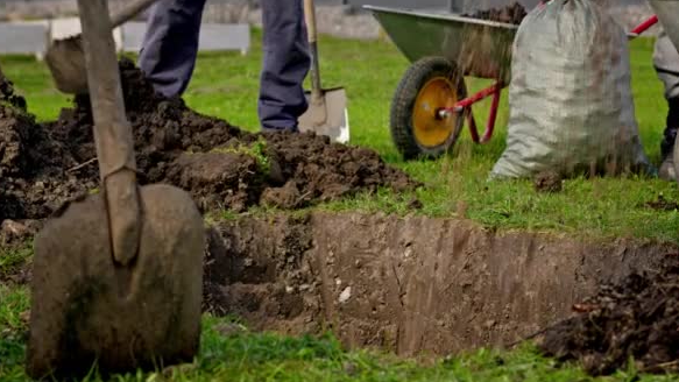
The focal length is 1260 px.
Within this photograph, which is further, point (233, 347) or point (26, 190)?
point (26, 190)

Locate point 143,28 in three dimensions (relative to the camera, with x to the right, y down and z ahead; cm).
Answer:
(-272, -226, 1746)

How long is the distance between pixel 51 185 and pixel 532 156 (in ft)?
7.62

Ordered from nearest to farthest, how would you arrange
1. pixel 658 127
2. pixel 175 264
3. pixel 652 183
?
pixel 175 264 → pixel 652 183 → pixel 658 127

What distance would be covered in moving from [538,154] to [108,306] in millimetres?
3501

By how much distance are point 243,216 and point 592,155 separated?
1.92m

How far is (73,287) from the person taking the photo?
295 centimetres

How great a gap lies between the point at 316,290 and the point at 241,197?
1.67ft

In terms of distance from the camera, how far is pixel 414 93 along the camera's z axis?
6.97m

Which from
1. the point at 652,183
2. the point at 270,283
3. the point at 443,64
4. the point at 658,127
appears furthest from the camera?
the point at 658,127

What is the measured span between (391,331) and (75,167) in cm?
158

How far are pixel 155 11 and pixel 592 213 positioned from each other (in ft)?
9.21

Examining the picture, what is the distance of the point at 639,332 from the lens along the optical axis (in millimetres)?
3082

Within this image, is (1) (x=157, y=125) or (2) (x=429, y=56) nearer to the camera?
(1) (x=157, y=125)

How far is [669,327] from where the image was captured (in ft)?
10.1

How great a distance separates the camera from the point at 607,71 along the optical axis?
6.10m

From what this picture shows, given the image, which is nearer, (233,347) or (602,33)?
(233,347)

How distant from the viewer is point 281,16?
6.55m

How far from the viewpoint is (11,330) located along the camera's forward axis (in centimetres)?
356

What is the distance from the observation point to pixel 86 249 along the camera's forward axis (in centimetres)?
296

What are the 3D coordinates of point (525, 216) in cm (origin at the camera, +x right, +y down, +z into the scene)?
(73, 10, 492)

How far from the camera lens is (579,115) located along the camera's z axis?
607 cm

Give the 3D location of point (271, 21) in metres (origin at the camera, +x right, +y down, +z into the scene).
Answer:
(-0.35, -0.89, 6.59)
